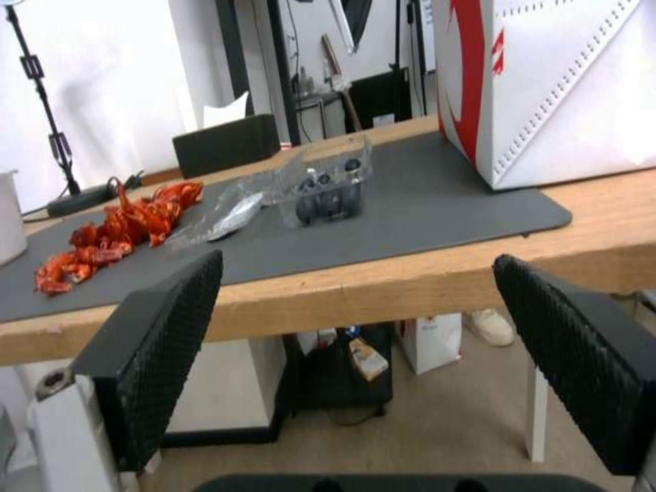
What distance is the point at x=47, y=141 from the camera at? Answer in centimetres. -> About 96.3 cm.
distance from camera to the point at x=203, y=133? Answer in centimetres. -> About 75.1 cm.
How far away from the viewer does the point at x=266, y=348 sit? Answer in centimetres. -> About 123.0 cm.
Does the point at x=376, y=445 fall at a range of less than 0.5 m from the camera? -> No.
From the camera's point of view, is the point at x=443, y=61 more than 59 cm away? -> No.
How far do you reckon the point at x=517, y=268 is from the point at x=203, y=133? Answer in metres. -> About 0.761 m.
